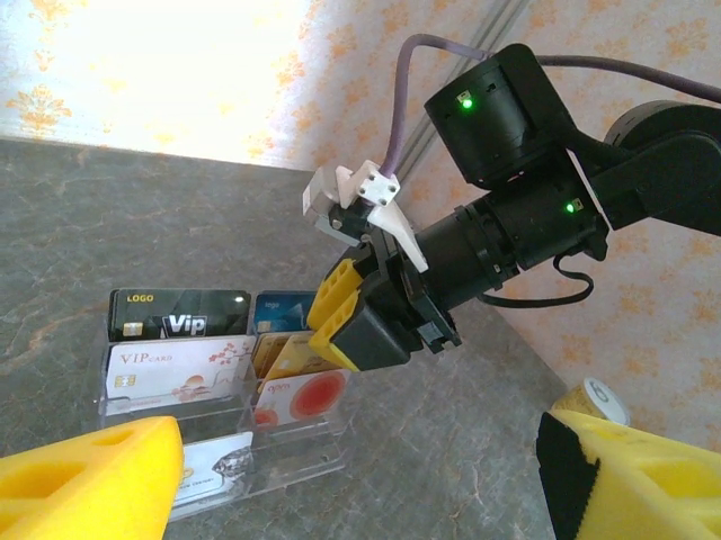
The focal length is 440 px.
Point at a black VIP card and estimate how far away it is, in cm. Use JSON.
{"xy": [143, 314], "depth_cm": 28.1}
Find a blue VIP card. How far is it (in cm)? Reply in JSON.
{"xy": [282, 309], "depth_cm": 35.0}
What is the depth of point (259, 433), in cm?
37.4
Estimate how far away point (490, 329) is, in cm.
71.1
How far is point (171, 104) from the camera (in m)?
0.57
